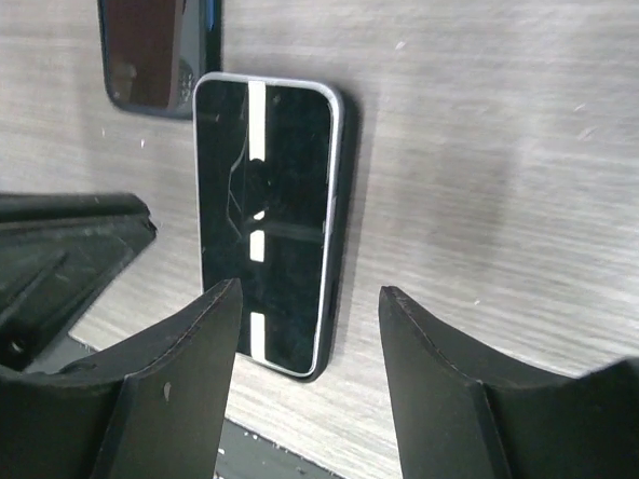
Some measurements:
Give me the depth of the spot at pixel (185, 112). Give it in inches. 8.4 inches.
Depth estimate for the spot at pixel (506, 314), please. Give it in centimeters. 17.7 centimeters.
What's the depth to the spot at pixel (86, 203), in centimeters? 18.5 centimeters.
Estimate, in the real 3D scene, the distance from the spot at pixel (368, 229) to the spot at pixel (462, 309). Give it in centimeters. 5.4 centimeters.
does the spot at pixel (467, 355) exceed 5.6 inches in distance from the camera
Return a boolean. False
